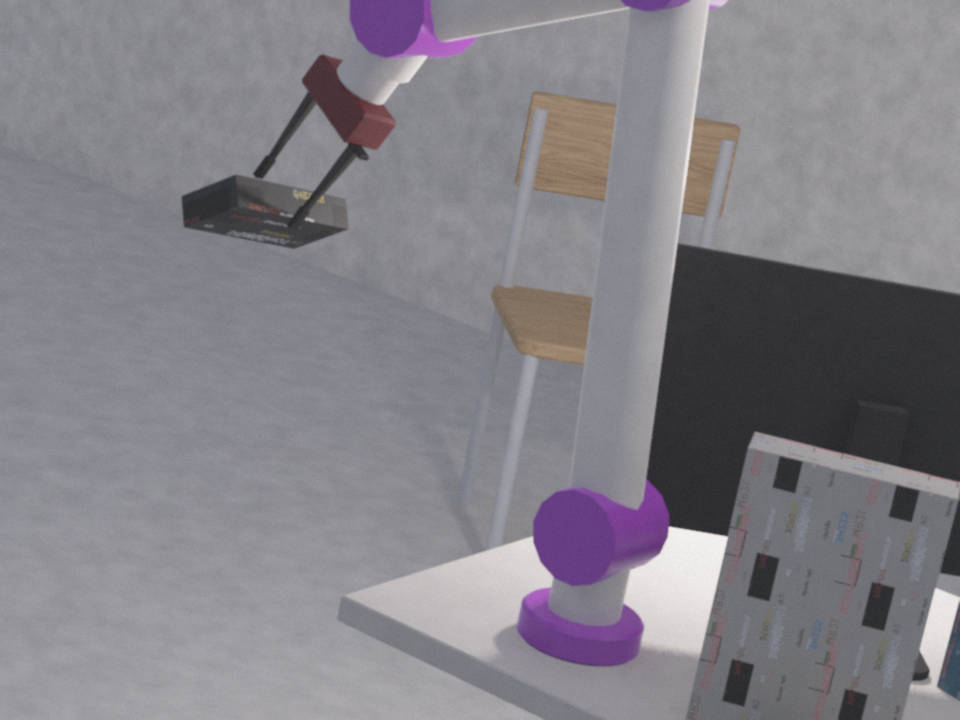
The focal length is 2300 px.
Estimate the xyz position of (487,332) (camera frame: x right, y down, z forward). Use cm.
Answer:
(2.0, -7.2, 598.8)

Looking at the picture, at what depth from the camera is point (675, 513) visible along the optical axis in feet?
8.258

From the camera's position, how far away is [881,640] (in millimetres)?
2201

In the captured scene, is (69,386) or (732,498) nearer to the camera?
(732,498)

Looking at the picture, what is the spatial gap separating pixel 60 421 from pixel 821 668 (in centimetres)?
273.3

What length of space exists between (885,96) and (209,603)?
2167 millimetres

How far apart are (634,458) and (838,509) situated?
245 mm

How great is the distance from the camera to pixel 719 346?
246.6 centimetres

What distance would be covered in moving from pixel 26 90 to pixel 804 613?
5132 mm

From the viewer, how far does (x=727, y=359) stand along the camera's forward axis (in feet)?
8.104

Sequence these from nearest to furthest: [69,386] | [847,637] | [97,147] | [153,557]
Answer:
[847,637] → [153,557] → [69,386] → [97,147]

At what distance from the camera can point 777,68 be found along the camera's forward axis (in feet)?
17.705

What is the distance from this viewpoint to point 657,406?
8.146 feet

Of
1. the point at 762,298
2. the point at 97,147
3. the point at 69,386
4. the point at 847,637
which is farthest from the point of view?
the point at 97,147

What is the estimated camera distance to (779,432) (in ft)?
8.184

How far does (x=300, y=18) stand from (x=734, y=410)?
397.6 centimetres

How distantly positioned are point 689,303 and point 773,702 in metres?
0.453

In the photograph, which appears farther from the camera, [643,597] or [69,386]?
[69,386]

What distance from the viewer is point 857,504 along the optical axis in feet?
7.139

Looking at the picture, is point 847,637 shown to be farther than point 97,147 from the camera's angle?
No

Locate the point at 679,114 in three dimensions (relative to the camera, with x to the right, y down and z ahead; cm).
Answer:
(19.7, -24.2, 226.1)

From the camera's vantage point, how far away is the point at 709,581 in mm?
2674

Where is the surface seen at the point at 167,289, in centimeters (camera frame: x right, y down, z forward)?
(-79.0, -17.8, 580.2)
